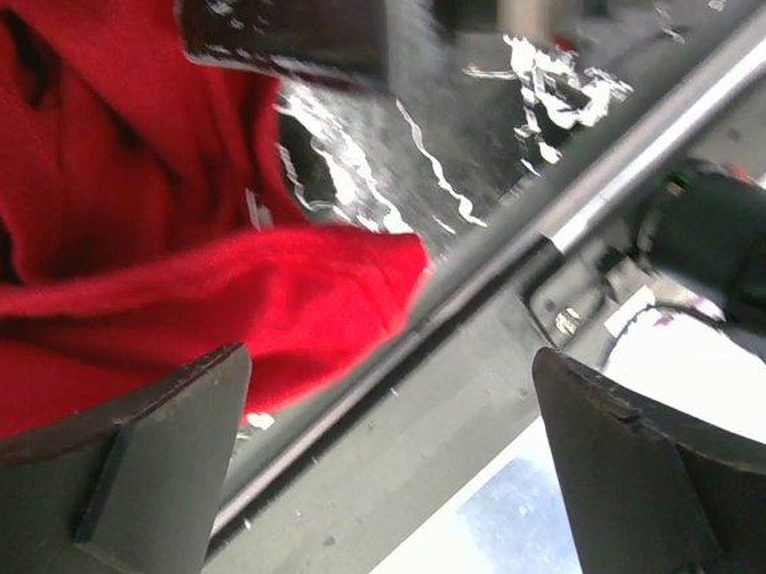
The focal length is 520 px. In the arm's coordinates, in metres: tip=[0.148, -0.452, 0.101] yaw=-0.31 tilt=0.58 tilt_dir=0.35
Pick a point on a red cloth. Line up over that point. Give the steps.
Red cloth: pixel (69, 215)
Going straight down, the gripper lands at: (352, 313)
Error right in the picture ≈ -0.075 m
Error up in the picture ≈ 0.034 m
Picture right, in the arm's axes = (cos(yaw), sin(yaw)) = (cos(-0.31), sin(-0.31)) = (0.952, -0.305)
Picture up, in the arm's axes = (-sin(yaw), cos(yaw)) = (0.305, 0.952)
Move = error right × picture right + error up × picture up = -0.075 × (0.952, -0.305) + 0.034 × (0.305, 0.952) = (-0.061, 0.055) m
Target = tip + move = (0.148, -0.452) + (-0.061, 0.055) = (0.087, -0.397) m
Distance to move = √((-0.061)² + 0.055²) = 0.082 m
Already lined up (within 0.02 m)? 0.082 ≥ 0.02, so no
